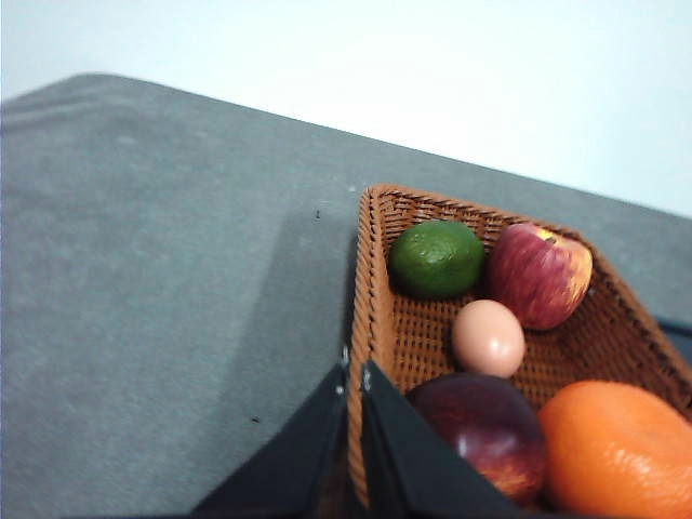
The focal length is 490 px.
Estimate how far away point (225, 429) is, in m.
0.250
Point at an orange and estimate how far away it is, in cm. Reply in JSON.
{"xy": [610, 450], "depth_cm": 21.2}
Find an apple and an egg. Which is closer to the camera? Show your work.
Apple: at (539, 275), depth ≈ 33.7 cm
Egg: at (489, 338), depth ≈ 29.2 cm
Depths: 29.2 < 33.7
Closer to the camera: egg
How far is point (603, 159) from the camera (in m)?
0.723
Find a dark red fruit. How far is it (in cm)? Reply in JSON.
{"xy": [480, 430], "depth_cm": 19.9}
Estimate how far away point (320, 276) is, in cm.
38.8
